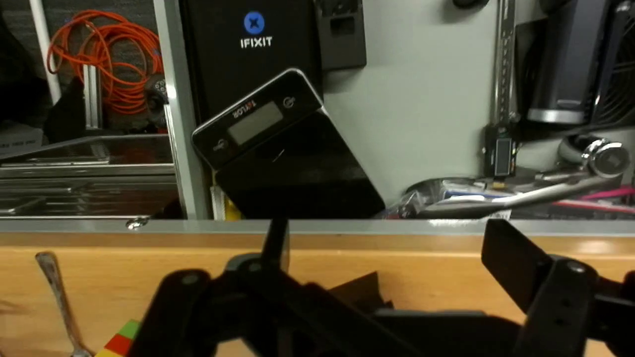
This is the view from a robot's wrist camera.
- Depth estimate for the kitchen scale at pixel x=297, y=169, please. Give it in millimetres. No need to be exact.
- approx. 406 mm
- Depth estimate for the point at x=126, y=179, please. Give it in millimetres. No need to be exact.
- approx. 537 mm
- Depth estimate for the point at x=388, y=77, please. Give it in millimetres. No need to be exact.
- approx. 407 mm
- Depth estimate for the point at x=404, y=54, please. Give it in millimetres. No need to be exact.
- approx. 399 mm
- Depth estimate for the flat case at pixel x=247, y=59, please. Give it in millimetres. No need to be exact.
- approx. 387 mm
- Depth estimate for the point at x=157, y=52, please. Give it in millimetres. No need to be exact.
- approx. 1194 mm
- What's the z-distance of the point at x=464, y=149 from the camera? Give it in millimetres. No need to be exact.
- approx. 417 mm
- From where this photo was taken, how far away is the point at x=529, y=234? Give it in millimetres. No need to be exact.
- approx. 312 mm
